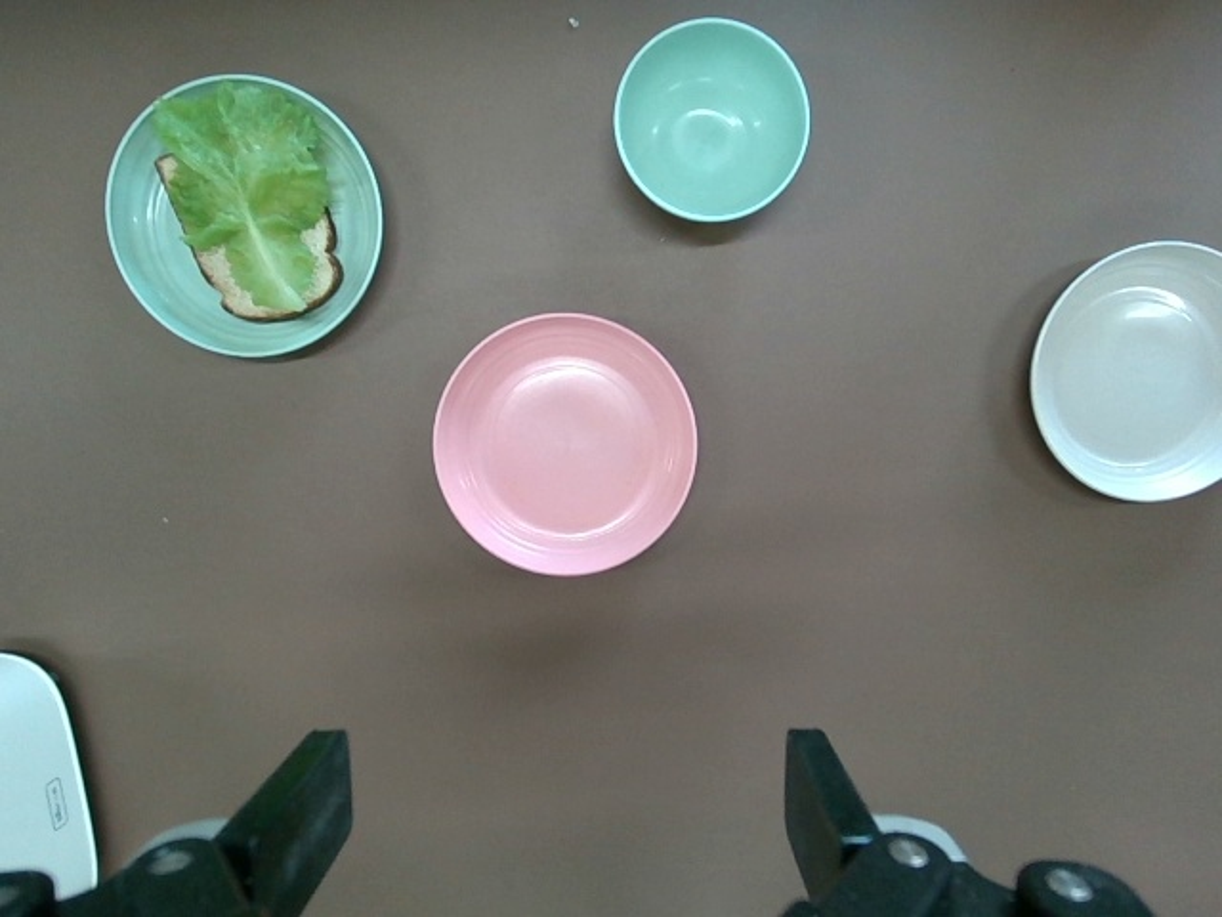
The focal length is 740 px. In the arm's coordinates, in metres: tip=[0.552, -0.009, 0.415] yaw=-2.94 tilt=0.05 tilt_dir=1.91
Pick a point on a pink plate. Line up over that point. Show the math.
Pink plate: at (566, 421)
Going straight down, the gripper lands at: (600, 472)
Offset right in the picture ≈ -0.026 m
Offset up in the picture ≈ 0.040 m
Picture right, in the arm's axes = (cos(yaw), sin(yaw)) = (cos(-2.94), sin(-2.94)) = (-0.980, -0.200)
Picture up, in the arm's axes = (-sin(yaw), cos(yaw)) = (0.200, -0.980)
Move = offset right * picture right + offset up * picture up = -0.026 * (-0.980, -0.200) + 0.040 * (0.200, -0.980) = (0.033, -0.034) m
Target = tip + move = (0.552, -0.009) + (0.033, -0.034) = (0.585, -0.043) m
Length of the move = sqrt(0.033^2 + (-0.034)^2) = 0.047 m
Lined up to begin with (within 0.02 m)? 0.047 >= 0.02, so no
